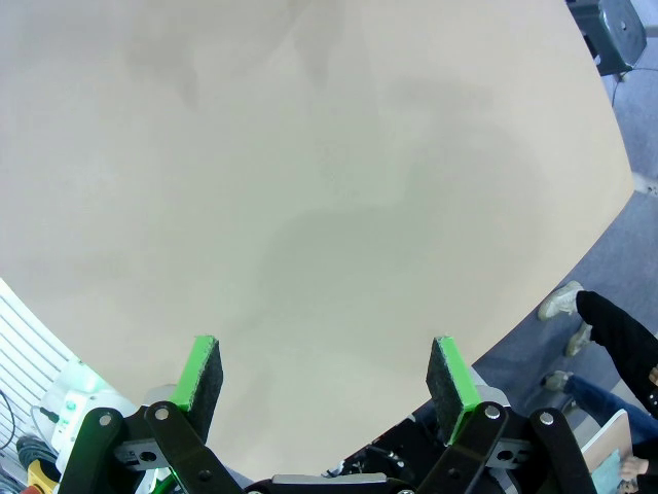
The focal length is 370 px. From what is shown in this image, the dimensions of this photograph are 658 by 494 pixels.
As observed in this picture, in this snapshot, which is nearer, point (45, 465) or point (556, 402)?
point (45, 465)

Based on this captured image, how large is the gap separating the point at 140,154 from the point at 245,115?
0.083m

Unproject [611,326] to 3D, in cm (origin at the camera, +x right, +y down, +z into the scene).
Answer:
(115.2, 29.5, 119.3)

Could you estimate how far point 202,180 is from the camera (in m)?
0.258

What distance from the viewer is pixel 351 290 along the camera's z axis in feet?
1.017

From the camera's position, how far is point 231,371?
1.027ft

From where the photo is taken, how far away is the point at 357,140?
0.271 m

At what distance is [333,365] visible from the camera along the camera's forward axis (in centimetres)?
33.2

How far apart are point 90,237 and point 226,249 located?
0.113m

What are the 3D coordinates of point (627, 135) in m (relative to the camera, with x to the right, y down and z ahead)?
(1.398, -0.560, 1.276)

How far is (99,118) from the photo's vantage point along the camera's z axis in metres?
0.225

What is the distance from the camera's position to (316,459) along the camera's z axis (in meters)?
0.371

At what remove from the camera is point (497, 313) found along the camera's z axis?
0.353m

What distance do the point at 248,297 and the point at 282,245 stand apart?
0.170ft

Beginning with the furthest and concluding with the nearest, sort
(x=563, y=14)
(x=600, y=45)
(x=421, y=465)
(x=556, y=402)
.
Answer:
(x=556, y=402)
(x=421, y=465)
(x=600, y=45)
(x=563, y=14)

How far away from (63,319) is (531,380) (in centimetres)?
196.7

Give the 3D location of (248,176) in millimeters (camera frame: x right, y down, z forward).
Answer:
(-60, -57, 264)

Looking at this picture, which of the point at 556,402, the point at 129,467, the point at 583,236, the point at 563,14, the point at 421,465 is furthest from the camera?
the point at 556,402

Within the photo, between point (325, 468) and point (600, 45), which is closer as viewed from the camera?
point (325, 468)

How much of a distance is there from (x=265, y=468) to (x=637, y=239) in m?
2.129

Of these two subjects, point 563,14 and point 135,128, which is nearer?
point 135,128

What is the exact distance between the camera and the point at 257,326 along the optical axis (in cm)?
30.4

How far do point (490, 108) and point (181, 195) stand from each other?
26.4cm
